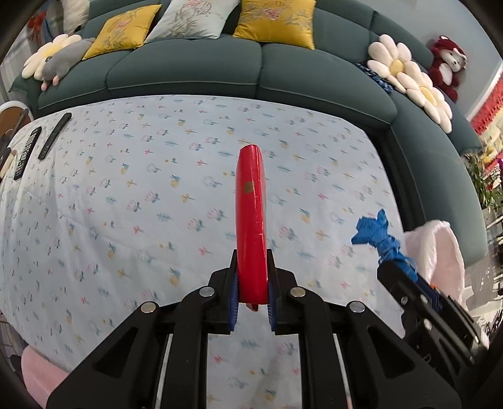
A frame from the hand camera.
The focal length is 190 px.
**Would the red packet near (250,181) go between two walls 30 mm apart? True or false?**
true

**How far apart are the red packet near (250,181) and the pale patterned cloth near (123,219) in real space, point to point?**
approx. 217 mm

**If you measured from the camera, would the pale patterned cloth near (123,219) or the red packet near (250,181) be closer?**
the red packet

